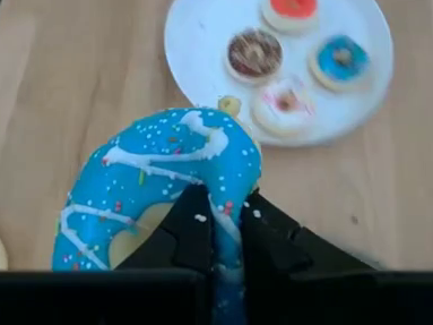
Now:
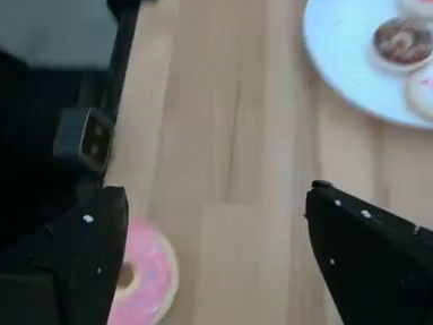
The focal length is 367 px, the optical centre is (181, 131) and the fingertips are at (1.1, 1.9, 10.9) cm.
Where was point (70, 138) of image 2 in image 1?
out of view
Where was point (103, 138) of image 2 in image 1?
out of view
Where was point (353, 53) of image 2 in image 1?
[211, 59]
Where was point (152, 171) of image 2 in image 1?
out of view
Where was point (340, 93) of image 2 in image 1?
[188, 101]
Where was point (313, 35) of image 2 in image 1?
[172, 37]
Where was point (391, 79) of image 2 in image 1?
[242, 90]
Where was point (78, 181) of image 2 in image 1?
out of view
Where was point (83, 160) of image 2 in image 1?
out of view
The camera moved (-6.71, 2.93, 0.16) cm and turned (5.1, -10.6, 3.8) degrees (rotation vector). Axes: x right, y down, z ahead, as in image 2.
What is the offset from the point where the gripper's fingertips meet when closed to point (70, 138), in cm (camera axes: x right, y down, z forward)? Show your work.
In image 1: out of view, so can't triangulate
Depth ~ 28.6 cm
Right of the camera = (x - centre x) * depth / focal length = (70 - 181) * 28.6 / 367 = -8.7 cm
Down from the camera = (y - centre y) * depth / focal length = (138 - 131) * 28.6 / 367 = 0.5 cm
From the fingertips = (right, down, depth) - fingertips = (-8.7, 0.5, 28.6) - (1.1, 1.9, 10.9) = (-9.8, -1.4, 17.7) cm
Between the fingers? no
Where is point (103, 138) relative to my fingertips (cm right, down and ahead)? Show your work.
In image 1: out of view, so can't triangulate
Depth ~ 31.1 cm
Right of the camera = (x - centre x) * depth / focal length = (103 - 181) * 31.1 / 367 = -6.6 cm
Down from the camera = (y - centre y) * depth / focal length = (138 - 131) * 31.1 / 367 = 0.6 cm
From the fingertips = (right, down, depth) - fingertips = (-6.6, 0.6, 31.1) - (1.1, 1.9, 10.9) = (-7.7, -1.3, 20.2) cm
Between the fingers? no
